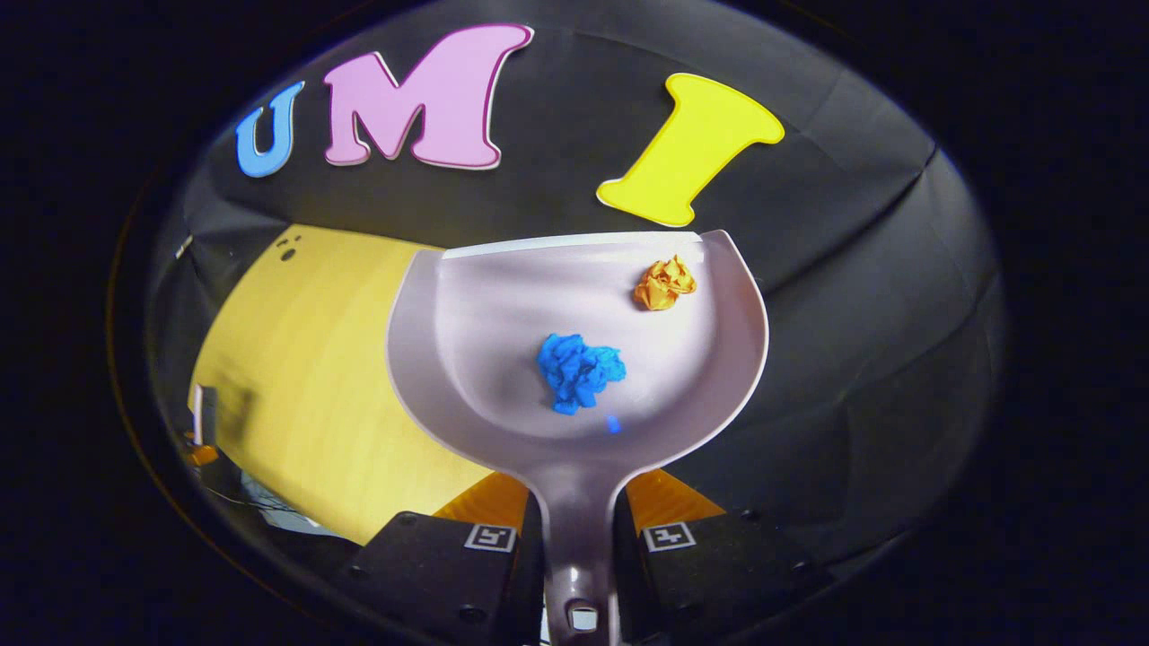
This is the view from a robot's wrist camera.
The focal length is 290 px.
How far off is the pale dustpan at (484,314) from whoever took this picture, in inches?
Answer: 6.5 in
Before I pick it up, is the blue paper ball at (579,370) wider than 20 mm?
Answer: Yes
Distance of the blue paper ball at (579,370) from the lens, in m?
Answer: 0.147 m
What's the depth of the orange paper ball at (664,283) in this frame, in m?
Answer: 0.158 m
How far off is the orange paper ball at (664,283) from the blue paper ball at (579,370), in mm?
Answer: 74 mm
